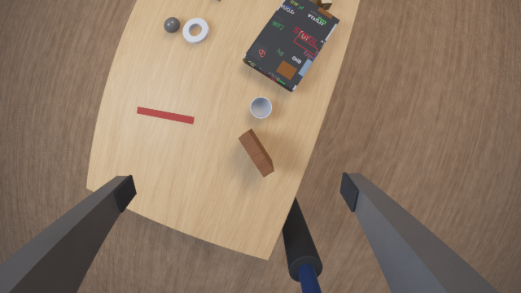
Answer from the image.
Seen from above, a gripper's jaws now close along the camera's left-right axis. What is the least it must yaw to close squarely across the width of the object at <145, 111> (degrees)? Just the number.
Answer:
82
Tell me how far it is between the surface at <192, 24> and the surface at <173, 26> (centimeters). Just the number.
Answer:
4
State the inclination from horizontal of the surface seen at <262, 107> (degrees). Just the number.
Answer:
0
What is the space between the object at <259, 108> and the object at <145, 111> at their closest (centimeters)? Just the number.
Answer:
13
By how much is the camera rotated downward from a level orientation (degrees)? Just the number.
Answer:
83
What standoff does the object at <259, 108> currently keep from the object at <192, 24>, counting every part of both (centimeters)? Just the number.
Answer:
18
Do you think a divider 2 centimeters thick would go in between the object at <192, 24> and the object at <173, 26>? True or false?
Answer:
false
